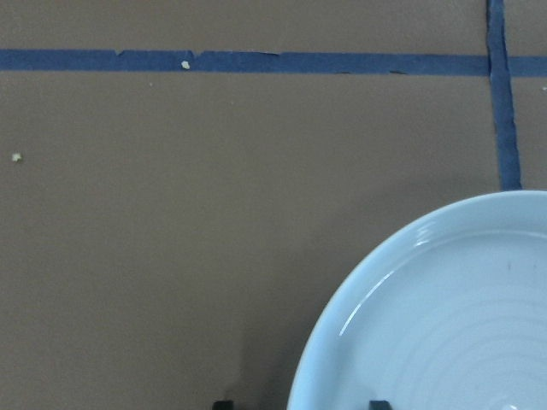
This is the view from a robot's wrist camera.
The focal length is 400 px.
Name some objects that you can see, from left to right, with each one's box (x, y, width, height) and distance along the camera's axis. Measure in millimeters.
blue tape: [0, 50, 488, 26]; 167 mm
white plate: [288, 191, 259, 219]; 157 mm
blue tape: [487, 0, 34, 190]; 172 mm
blue tape: [509, 56, 38, 21]; 178 mm

